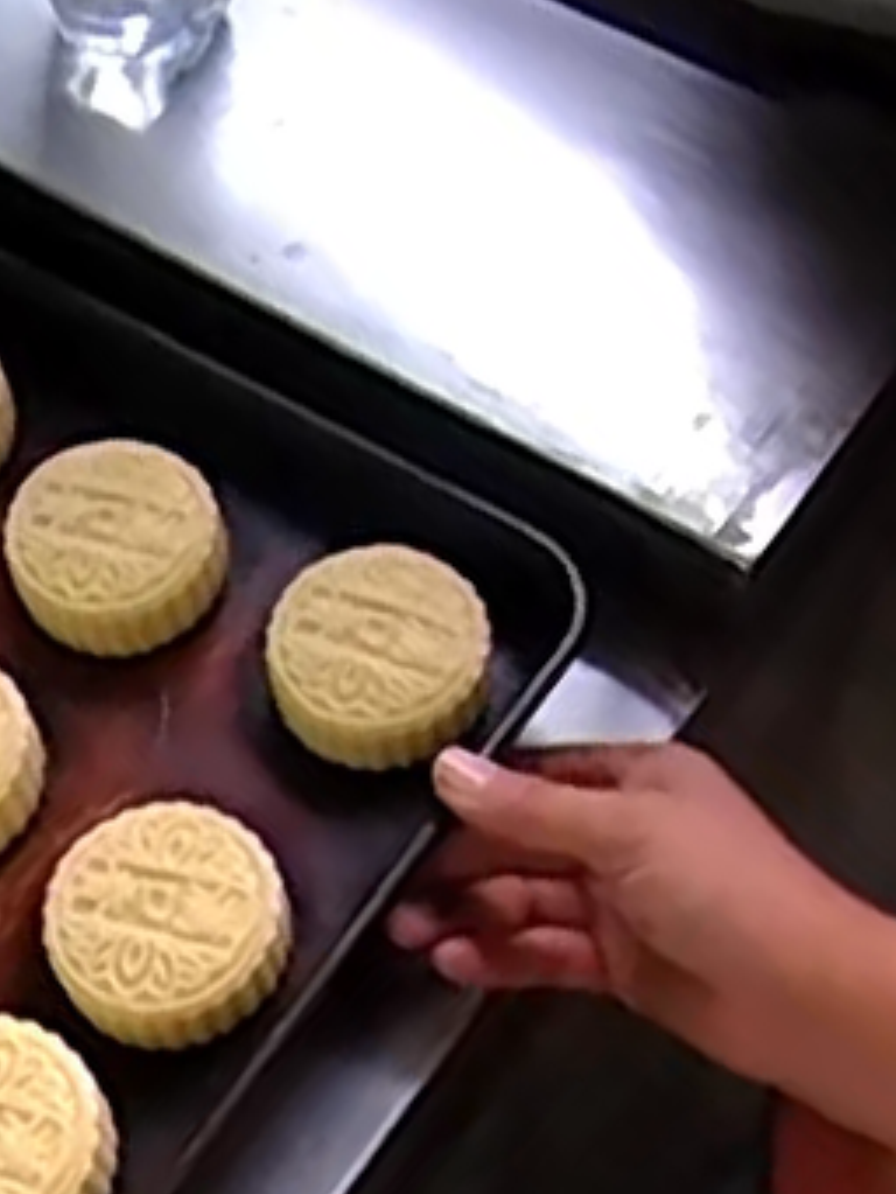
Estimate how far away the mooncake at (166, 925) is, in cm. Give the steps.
Endpoints: (166, 801), (166, 1053)
True size ≈ 7.1 cm
Size in pixels = 1053 − 801 = 252 px
Focal length ≈ 2000 px
Depth = focal length × true size / size in pixels = 2000 × 7.1 / 252 = 56.3 cm
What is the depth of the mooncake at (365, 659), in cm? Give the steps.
Endpoints: (378, 543), (378, 773)
True size ≈ 7.0 cm
Size in pixels = 773 − 543 = 230 px
Depth = focal length × true size / size in pixels = 2000 × 7.0 / 230 = 60.9 cm
